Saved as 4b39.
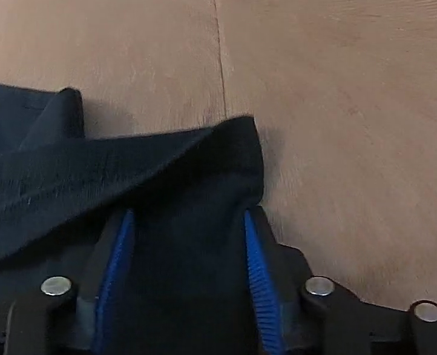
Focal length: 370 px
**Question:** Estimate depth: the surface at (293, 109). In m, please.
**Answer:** 0.134

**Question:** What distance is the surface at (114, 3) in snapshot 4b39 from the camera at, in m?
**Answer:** 0.171

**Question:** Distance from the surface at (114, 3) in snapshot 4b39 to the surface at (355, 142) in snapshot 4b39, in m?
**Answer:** 0.131

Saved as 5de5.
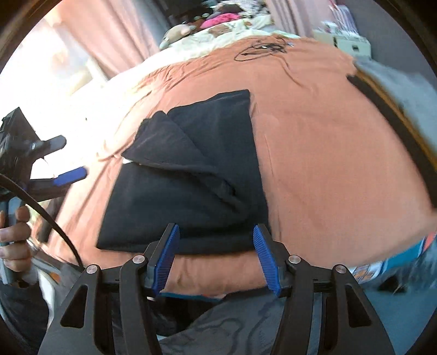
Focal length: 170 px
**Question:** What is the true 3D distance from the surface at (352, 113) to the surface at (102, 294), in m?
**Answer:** 0.415

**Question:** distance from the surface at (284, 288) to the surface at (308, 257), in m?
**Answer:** 0.124

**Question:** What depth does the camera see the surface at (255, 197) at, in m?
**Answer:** 0.218

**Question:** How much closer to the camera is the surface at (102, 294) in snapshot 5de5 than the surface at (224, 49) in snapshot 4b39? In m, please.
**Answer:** 0.096

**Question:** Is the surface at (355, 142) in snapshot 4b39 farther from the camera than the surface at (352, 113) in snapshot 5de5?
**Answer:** No.

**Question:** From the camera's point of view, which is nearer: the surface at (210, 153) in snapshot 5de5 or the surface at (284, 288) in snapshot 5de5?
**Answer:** surface at (284, 288) in snapshot 5de5

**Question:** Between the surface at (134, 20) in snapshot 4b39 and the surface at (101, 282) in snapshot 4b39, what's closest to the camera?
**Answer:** surface at (101, 282) in snapshot 4b39

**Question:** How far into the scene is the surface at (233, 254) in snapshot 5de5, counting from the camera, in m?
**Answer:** 0.194

